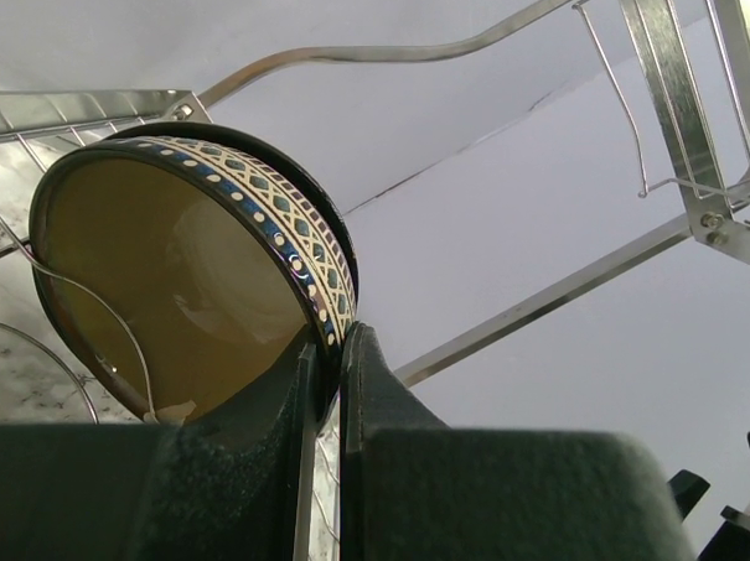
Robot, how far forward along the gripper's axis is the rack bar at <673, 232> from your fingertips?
7.2 inches

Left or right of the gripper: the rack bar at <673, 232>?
right

